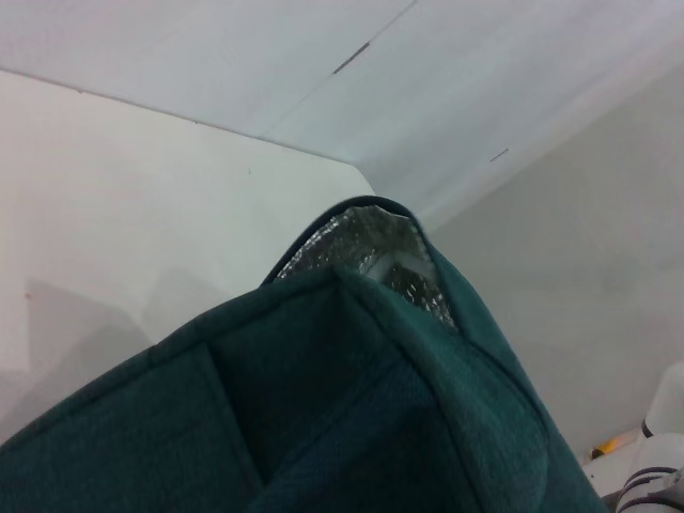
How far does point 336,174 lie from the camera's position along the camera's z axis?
792 mm

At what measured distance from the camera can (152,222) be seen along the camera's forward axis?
1.428ft

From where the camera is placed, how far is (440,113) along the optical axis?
86.3cm

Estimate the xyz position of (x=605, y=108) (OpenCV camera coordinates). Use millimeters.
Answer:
(570, -320, 1388)

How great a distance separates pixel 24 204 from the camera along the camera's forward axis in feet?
1.148

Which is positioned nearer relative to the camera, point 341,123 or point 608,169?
point 341,123

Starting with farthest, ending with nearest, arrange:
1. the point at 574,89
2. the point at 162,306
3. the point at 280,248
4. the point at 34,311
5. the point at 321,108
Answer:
the point at 574,89 > the point at 321,108 > the point at 280,248 > the point at 162,306 > the point at 34,311

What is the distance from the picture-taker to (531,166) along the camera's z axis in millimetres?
1495

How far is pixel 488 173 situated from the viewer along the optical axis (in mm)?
1353

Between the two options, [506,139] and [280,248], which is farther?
[506,139]

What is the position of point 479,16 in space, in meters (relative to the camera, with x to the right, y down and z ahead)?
(0.144, -0.244, 0.658)

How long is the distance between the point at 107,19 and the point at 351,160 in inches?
18.67

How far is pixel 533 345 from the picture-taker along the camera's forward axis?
154.7cm

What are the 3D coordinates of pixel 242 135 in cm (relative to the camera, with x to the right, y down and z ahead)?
(-9.0, -12.0, 62.7)

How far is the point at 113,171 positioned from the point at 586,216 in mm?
1258

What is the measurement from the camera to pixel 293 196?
2.130ft

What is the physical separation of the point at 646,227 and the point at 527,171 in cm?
27.9

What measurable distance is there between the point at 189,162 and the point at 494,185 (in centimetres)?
108.5

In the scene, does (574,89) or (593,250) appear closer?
(574,89)

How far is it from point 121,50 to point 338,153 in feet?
1.299

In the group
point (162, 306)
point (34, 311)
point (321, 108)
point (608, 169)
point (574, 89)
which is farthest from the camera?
point (608, 169)

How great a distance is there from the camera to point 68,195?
1.258 ft

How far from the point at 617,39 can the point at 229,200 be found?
709mm
